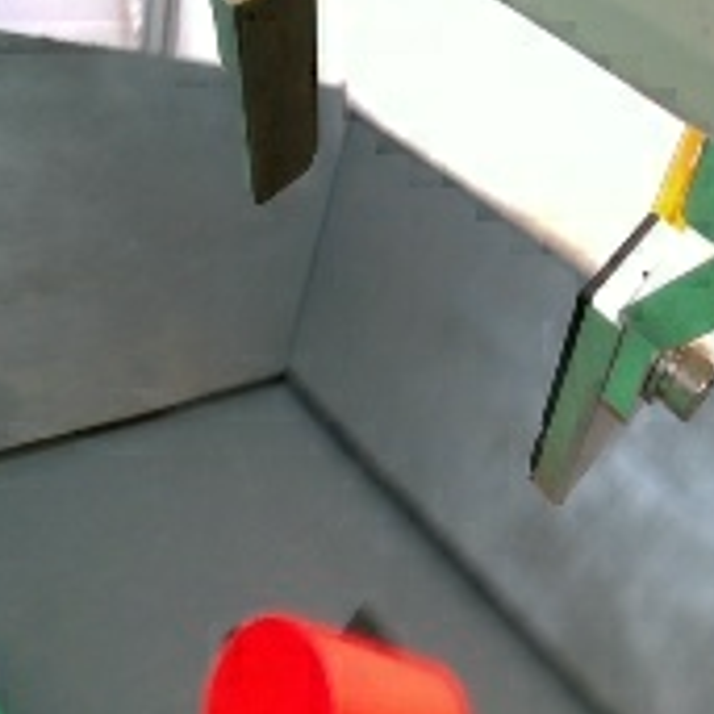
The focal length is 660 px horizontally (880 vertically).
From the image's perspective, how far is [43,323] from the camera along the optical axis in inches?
17.07

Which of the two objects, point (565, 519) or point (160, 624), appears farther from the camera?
point (565, 519)

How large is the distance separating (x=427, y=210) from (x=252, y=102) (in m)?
0.459

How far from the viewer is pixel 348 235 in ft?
1.994

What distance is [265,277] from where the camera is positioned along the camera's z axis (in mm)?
566

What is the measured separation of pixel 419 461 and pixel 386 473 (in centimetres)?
2.7

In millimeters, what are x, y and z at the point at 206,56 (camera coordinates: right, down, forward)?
(-217, -325, 972)

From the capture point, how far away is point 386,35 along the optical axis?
76.9 cm

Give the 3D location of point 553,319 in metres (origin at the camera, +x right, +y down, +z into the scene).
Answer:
(0.155, -0.022, 0.517)

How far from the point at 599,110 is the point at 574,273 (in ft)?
0.460

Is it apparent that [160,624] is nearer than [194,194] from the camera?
Yes

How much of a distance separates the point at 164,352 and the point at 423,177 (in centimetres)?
26.3

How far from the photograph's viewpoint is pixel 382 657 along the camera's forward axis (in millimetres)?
246

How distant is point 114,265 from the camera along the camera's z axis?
47.4 centimetres

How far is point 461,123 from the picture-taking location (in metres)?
0.698

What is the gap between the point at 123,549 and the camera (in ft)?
1.278

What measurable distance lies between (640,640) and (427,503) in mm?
160

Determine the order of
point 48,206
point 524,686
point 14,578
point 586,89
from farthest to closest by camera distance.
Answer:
1. point 586,89
2. point 48,206
3. point 524,686
4. point 14,578

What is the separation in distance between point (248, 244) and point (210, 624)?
0.869 feet

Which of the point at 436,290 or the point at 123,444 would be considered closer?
the point at 123,444

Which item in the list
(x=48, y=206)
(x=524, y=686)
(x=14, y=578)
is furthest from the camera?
(x=48, y=206)

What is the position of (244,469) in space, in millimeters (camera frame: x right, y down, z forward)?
(-82, 62, 475)

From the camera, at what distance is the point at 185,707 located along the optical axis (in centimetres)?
32.7
